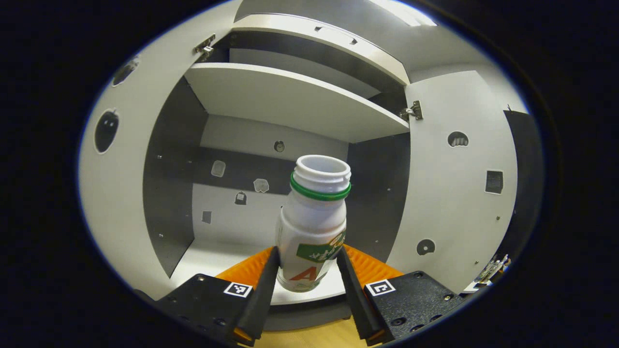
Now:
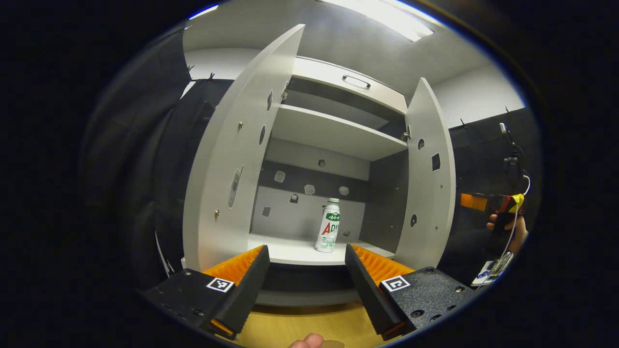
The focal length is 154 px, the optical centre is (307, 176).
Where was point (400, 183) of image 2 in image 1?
[395, 183]
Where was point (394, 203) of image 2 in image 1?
[384, 211]
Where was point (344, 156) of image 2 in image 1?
[312, 137]
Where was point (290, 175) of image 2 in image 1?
[234, 166]
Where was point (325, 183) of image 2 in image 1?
[284, 175]
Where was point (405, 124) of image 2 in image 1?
[407, 98]
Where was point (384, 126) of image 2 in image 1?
[374, 98]
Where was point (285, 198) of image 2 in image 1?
[228, 198]
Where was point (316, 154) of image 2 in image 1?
[271, 134]
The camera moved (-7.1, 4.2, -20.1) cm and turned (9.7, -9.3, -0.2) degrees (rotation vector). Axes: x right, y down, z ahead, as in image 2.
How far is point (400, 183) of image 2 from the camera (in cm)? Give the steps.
In image 1: (395, 183)
Lens distortion: too large to triangulate
Depth by eye ≈ 48.2 cm
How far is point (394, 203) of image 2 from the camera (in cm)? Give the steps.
In image 1: (384, 211)
Lens distortion: too large to triangulate
Depth by eye ≈ 48.8 cm
